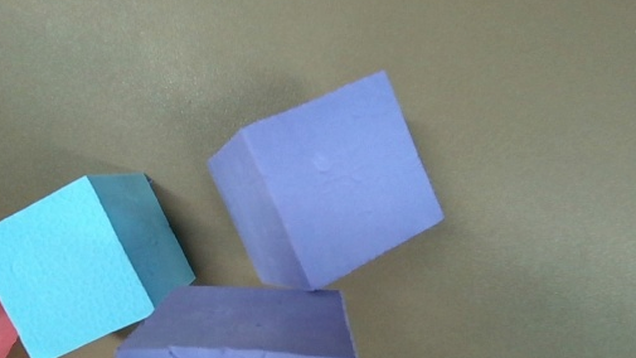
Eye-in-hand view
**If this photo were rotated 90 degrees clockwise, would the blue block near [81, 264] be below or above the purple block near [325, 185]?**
above

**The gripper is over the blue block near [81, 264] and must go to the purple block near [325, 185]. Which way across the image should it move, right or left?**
right

